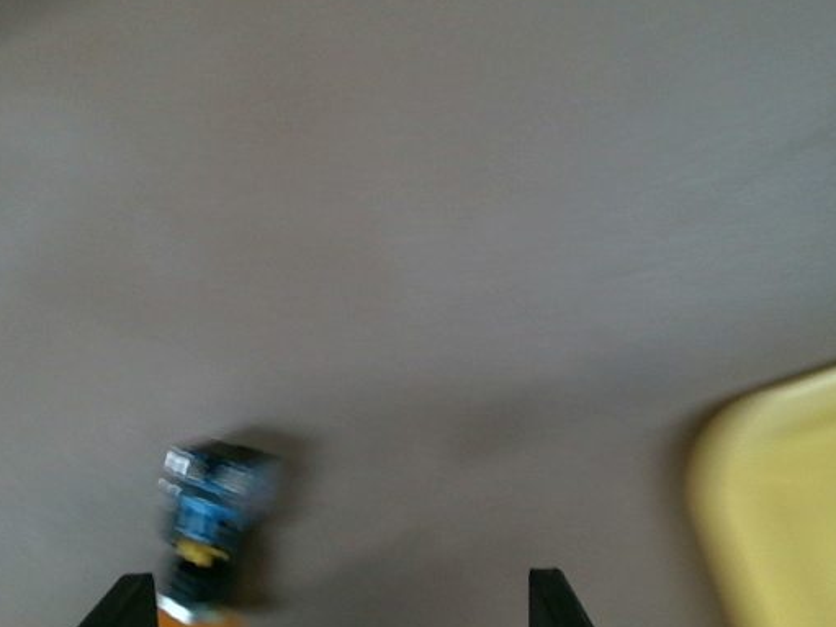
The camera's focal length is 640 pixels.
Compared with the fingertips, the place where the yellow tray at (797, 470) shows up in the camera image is higher.
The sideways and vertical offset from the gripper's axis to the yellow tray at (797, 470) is 173 millimetres right and 3 millimetres up.
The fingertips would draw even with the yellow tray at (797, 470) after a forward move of 81 millimetres.
